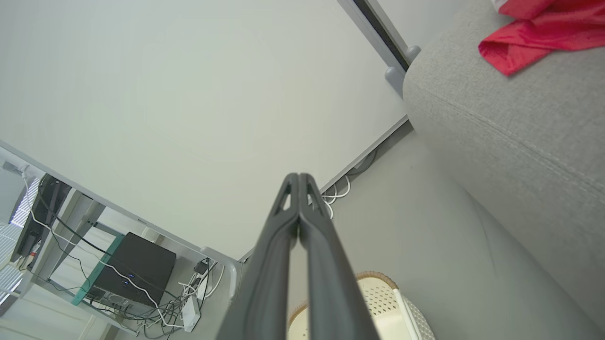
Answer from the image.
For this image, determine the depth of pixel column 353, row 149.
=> Roughly 795 millimetres
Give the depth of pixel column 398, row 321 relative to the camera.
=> Roughly 471 millimetres
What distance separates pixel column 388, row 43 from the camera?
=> Roughly 642 millimetres
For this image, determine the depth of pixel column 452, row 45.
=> Roughly 319 millimetres
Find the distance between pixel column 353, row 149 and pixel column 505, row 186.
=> Roughly 576 millimetres
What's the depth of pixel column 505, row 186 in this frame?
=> Roughly 225 millimetres
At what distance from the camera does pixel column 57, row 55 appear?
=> Roughly 559 millimetres
